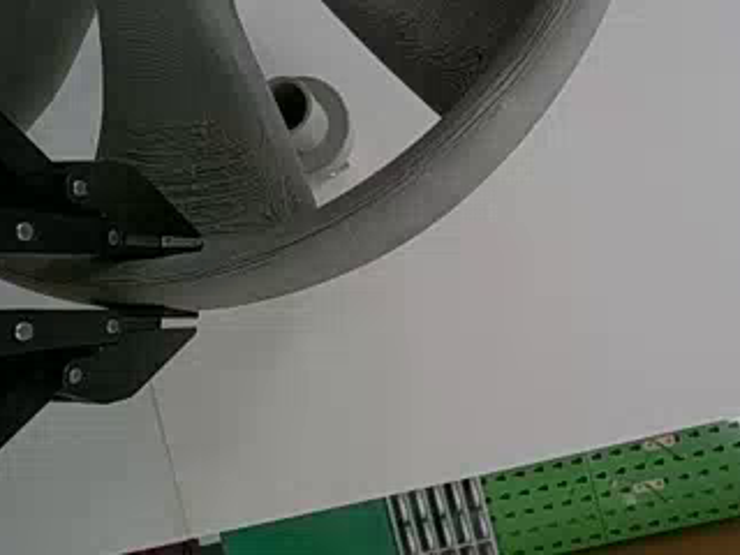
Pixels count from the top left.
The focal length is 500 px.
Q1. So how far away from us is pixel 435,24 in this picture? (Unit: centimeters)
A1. 15.0 cm

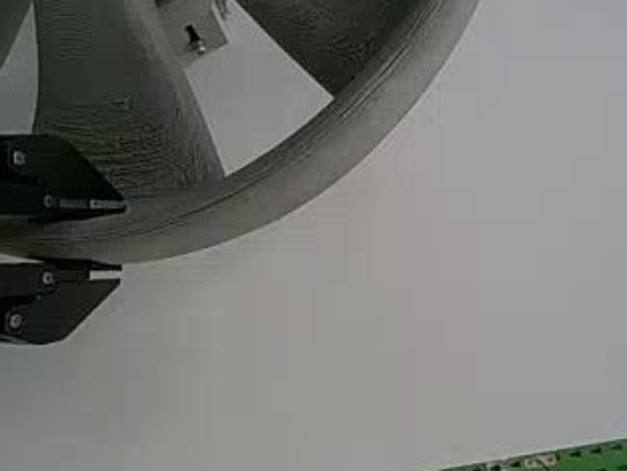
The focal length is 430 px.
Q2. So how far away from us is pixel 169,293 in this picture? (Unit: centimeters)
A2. 26.1 cm

